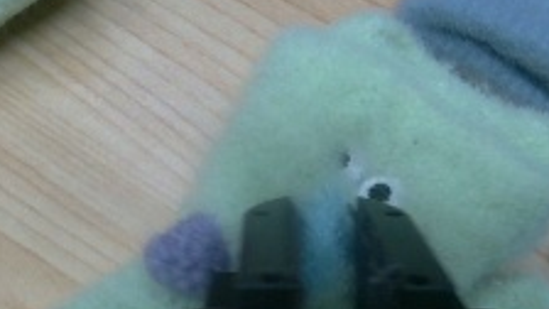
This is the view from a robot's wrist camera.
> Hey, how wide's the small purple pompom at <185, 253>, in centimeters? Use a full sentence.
The physical width of the small purple pompom at <185, 253> comes out to 1.3 cm.
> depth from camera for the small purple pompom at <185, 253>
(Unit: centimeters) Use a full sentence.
The distance between the lens and the small purple pompom at <185, 253> is 8.9 cm.
